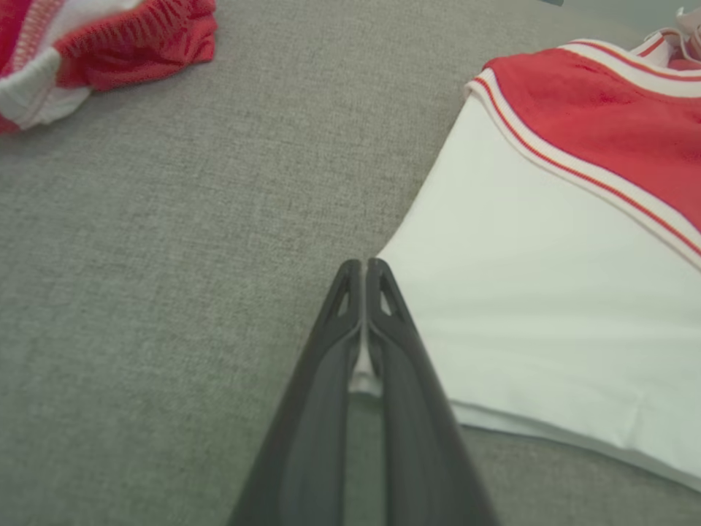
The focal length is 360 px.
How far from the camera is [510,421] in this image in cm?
10.6

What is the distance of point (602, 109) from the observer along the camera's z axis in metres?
0.170

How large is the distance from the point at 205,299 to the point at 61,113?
93 mm

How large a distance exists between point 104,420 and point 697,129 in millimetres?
266

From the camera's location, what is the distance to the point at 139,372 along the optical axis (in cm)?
9.5

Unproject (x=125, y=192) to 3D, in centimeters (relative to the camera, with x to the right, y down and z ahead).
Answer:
(-7.6, -2.4, 11.9)

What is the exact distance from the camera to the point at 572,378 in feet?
0.373

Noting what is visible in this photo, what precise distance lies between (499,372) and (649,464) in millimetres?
53

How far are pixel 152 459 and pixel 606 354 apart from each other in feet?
0.462

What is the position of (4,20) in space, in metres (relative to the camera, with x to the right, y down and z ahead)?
(-0.113, -0.079, 0.106)

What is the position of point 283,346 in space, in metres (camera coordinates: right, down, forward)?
(-0.019, 0.024, 0.103)

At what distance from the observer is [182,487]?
8.6 cm

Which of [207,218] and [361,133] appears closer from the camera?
[207,218]

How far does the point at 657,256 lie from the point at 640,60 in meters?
0.124

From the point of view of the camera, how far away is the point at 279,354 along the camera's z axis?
102 mm

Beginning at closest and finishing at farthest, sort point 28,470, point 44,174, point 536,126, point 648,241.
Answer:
point 28,470, point 44,174, point 648,241, point 536,126

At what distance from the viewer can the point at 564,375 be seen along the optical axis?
0.114 metres

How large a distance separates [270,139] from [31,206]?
83 mm

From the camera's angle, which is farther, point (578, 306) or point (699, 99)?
point (699, 99)

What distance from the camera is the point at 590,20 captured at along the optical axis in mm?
258

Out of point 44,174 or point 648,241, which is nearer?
point 44,174

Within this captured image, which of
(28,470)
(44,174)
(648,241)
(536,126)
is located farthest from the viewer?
(536,126)

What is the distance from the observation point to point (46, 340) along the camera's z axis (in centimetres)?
9.5
